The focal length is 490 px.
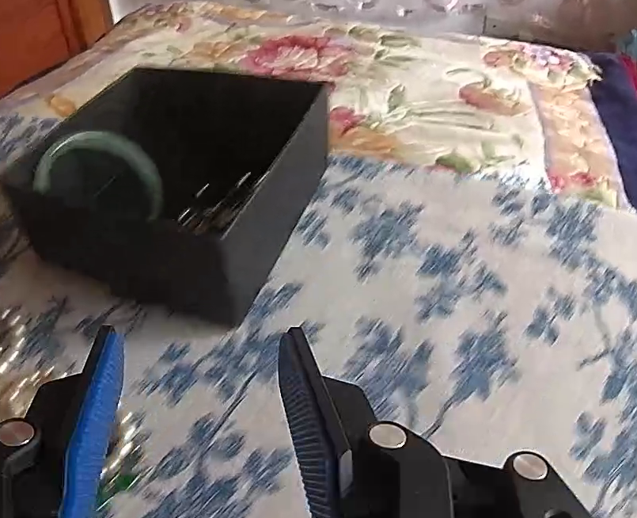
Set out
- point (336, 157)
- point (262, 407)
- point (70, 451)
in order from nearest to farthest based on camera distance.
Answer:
point (70, 451)
point (262, 407)
point (336, 157)

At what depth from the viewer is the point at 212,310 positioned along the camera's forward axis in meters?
0.201

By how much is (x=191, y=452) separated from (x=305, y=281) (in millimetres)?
95

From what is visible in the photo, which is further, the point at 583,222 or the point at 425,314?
the point at 583,222

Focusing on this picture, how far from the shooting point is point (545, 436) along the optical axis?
0.566 feet

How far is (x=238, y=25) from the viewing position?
1242mm

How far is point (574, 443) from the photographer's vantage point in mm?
169

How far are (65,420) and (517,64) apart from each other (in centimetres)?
125.9

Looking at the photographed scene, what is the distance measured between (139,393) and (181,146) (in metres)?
0.167

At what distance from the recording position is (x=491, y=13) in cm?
175.9

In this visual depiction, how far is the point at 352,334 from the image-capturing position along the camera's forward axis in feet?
0.682

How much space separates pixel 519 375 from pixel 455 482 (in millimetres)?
133

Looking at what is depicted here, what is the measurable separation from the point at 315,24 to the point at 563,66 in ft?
2.260

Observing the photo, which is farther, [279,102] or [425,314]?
[279,102]

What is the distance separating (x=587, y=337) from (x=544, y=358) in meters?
0.029

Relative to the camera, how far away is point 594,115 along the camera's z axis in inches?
37.21

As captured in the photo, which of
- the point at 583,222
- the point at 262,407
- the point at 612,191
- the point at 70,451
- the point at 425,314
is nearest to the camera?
the point at 70,451

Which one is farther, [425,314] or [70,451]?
[425,314]

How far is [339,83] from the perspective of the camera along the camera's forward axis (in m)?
1.001

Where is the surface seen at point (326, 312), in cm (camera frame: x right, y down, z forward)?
(0.4, 2.4, 21.6)

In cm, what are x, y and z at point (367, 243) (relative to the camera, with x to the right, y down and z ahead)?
(2.5, -0.7, 24.6)

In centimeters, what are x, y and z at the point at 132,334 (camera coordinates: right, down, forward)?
(-8.1, 3.5, 20.4)

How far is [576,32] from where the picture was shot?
168.2 centimetres
